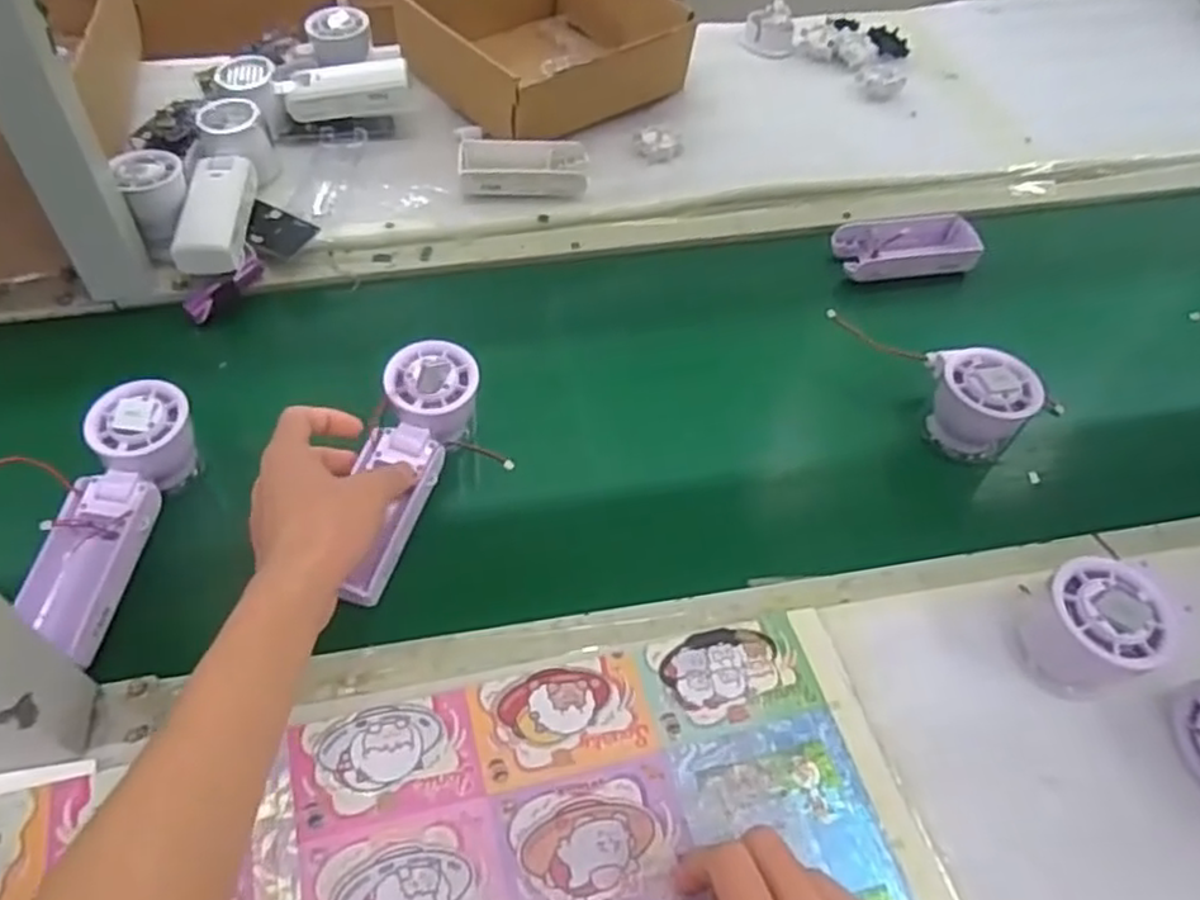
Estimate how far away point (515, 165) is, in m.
0.684
